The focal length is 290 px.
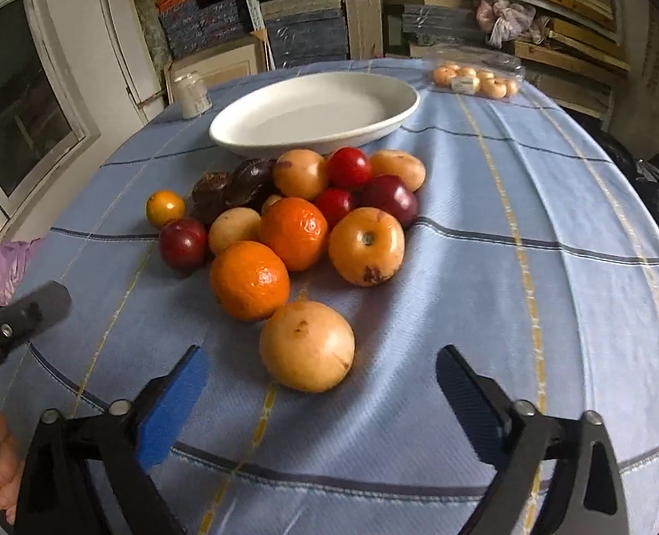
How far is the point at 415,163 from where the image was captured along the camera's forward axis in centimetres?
20.3

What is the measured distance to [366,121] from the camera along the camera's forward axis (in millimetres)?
304

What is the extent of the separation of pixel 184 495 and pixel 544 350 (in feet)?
0.723

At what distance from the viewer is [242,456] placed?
0.119 meters

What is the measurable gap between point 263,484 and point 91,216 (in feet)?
1.347

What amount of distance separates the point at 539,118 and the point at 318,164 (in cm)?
38.4

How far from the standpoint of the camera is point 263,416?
13.2 centimetres

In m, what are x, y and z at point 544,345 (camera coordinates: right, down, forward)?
(0.129, 0.046, 0.128)

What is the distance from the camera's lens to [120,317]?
18.5 cm

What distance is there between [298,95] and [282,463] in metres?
0.446

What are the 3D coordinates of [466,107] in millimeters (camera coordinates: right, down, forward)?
(198, -229, 326)

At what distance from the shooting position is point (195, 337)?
167mm

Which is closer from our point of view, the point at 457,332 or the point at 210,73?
the point at 457,332

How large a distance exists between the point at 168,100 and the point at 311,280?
1.789 meters

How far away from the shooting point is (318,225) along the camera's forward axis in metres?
0.167

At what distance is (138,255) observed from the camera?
0.228m

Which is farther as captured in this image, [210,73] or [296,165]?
[210,73]

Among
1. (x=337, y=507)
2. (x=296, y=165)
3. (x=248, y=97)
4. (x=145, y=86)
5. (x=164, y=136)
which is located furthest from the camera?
(x=145, y=86)

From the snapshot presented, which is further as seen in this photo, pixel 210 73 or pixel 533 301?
pixel 210 73

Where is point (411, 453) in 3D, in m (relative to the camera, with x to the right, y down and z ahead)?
(0.040, 0.089, 0.111)

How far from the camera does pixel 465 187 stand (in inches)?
8.63

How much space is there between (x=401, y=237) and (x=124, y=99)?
165.6 cm

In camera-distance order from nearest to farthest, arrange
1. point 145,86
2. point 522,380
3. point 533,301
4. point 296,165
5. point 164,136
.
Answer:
point 522,380
point 533,301
point 296,165
point 164,136
point 145,86
